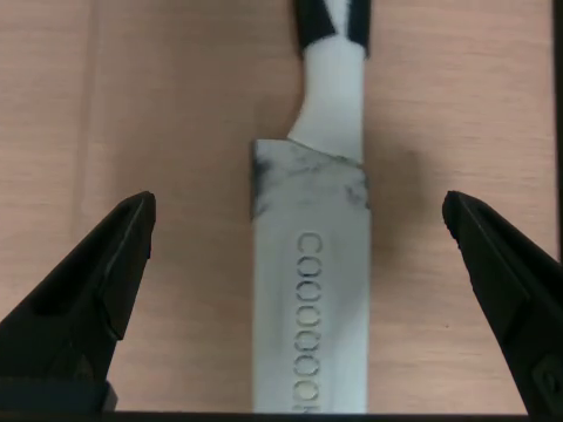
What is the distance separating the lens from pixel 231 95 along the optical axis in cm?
17.7

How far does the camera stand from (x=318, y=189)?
0.507 feet

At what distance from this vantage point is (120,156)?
0.556ft

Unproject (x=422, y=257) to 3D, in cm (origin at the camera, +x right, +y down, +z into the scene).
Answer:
(6.2, 2.0, 16.9)

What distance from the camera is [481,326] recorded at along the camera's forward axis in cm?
16.6

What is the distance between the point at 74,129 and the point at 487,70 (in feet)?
0.64

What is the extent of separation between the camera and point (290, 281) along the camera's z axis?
15.0 cm

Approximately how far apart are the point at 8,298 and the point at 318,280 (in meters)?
0.13

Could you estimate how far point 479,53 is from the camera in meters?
0.19

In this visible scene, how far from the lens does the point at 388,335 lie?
0.16m

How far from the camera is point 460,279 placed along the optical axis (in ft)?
0.55

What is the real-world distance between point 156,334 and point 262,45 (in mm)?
140

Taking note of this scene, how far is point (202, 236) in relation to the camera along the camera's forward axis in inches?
6.53

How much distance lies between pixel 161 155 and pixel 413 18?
13.8 centimetres

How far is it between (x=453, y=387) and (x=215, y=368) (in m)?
0.10

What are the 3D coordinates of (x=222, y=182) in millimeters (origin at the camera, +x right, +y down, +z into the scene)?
(-27, -13, 170)

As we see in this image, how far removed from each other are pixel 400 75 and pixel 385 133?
0.03 meters

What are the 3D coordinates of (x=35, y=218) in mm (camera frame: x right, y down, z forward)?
(-107, 3, 163)
